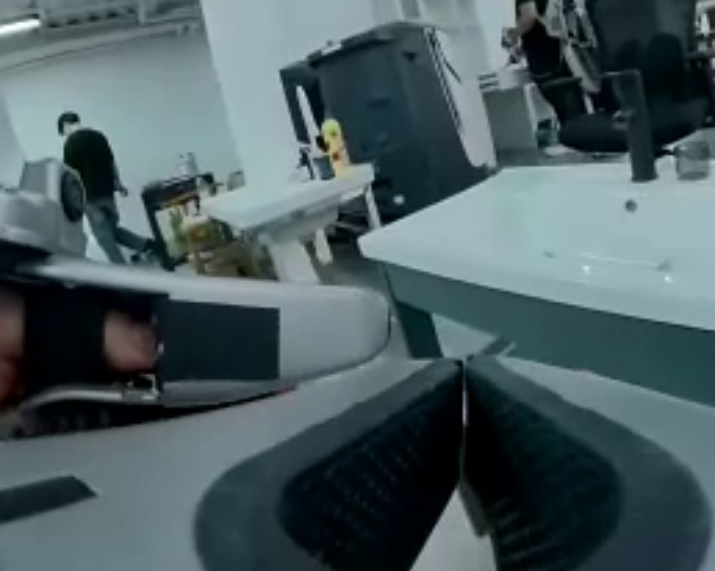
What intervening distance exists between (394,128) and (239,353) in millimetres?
1819

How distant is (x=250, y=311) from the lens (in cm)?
12.0

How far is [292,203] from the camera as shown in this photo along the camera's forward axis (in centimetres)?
130.4

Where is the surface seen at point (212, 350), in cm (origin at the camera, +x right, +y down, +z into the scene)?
(-3.8, 1.8, 11.6)

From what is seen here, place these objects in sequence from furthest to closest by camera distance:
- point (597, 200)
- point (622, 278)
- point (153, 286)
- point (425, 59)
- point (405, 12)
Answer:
point (405, 12)
point (425, 59)
point (597, 200)
point (622, 278)
point (153, 286)

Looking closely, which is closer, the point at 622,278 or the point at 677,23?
the point at 622,278

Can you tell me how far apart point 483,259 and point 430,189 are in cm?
139.6

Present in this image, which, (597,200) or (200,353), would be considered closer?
(200,353)

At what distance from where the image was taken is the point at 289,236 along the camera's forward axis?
55.97 inches

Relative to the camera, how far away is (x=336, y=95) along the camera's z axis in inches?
74.55

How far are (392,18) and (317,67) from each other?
1.383 m

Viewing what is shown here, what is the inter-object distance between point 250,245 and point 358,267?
0.866 m

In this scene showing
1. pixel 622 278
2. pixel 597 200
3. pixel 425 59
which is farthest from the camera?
pixel 425 59

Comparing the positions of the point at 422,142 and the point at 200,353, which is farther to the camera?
the point at 422,142

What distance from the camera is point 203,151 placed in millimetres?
4901

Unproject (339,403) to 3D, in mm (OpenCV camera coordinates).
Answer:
(-4, 26, 98)

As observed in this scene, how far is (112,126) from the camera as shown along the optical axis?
440.5 cm

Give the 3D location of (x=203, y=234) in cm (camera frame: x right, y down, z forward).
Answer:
(-79.4, -23.6, 219.7)

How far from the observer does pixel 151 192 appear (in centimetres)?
280.7

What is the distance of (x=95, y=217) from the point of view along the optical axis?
4.083 metres

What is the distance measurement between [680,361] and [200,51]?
18.379ft

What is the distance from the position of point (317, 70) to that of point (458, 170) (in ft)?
2.863

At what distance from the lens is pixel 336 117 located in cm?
195.4
